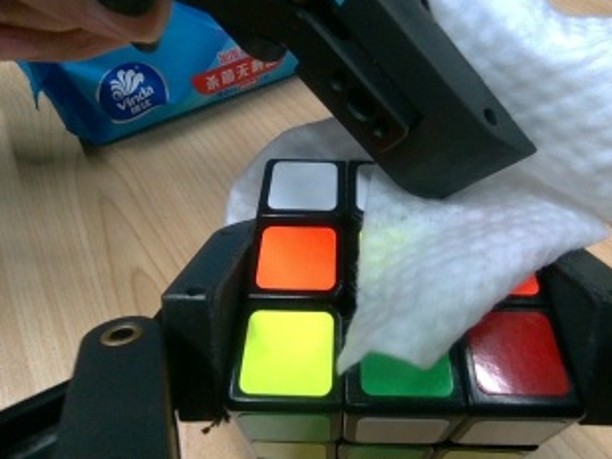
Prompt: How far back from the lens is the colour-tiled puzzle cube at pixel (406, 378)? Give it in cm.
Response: 7.0 cm

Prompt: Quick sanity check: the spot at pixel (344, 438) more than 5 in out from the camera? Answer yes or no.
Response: No

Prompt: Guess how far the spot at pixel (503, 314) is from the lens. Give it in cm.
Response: 7.6 cm

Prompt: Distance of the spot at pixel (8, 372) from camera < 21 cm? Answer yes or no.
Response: Yes

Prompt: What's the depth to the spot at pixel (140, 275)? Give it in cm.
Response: 19.2 cm

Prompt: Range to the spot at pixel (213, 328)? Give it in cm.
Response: 6.9 cm

